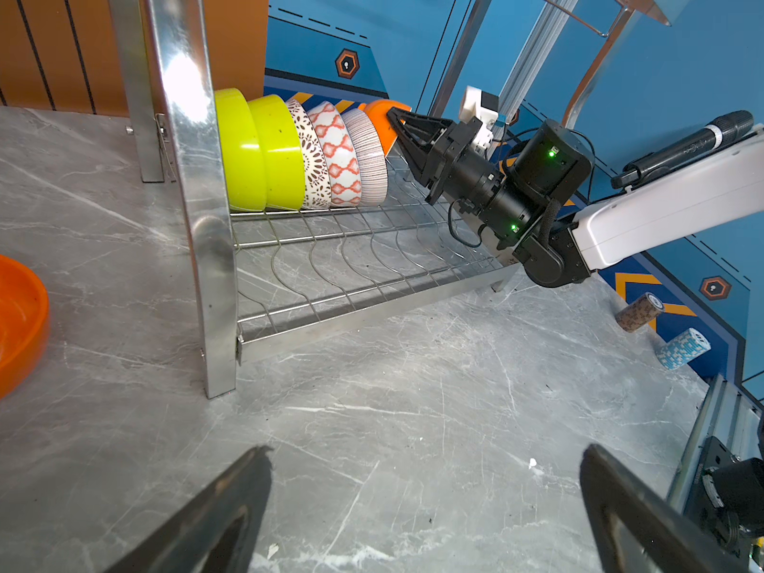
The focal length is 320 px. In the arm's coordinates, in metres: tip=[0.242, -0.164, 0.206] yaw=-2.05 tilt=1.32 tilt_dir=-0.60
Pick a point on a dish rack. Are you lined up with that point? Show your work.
Dish rack: pixel (203, 198)
Going straight down, the gripper lands at: (311, 568)
Error right in the picture ≈ -0.111 m
Error up in the picture ≈ 0.110 m
Picture right, in the arm's axes = (cos(yaw), sin(yaw)) = (cos(-2.05), sin(-2.05)) = (-0.461, -0.887)
Picture up, in the arm's axes = (-sin(yaw), cos(yaw)) = (0.887, -0.461)
Move = error right × picture right + error up × picture up = -0.111 × (-0.461, -0.887) + 0.110 × (0.887, -0.461) = (0.149, 0.048) m
Goal = tip + move = (0.242, -0.164) + (0.149, 0.048) = (0.391, -0.116) m
Distance to move = √(0.149² + 0.048²) = 0.157 m
Lined up (within 0.02 m)? 0.157 ≥ 0.02, so no
